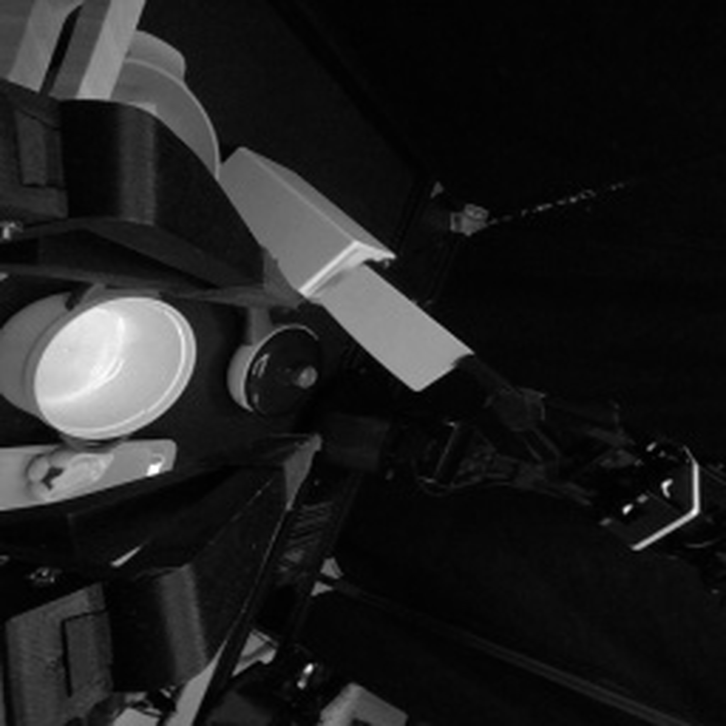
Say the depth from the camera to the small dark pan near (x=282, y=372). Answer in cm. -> Approximately 56.3 cm
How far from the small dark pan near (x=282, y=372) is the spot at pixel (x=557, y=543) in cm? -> Approximately 62.0 cm
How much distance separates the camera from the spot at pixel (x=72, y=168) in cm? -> Approximately 6.9 cm
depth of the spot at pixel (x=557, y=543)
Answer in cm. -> Approximately 90.4 cm
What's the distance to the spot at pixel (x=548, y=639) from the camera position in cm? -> Approximately 88.0 cm
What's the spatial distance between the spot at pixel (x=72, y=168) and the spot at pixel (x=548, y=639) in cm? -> Approximately 104.6 cm
